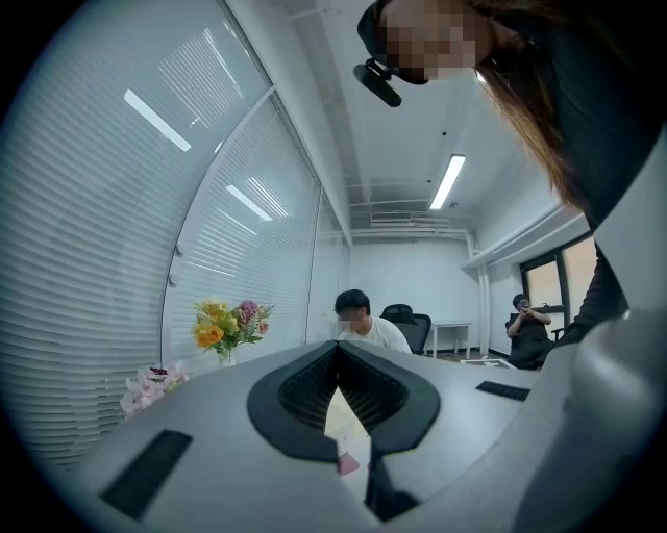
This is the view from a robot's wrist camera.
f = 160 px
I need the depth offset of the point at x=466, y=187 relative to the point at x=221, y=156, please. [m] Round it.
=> 1.9 m.
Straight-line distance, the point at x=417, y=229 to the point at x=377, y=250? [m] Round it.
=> 1.0 m.
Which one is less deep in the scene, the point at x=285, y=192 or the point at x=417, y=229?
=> The point at x=285, y=192.
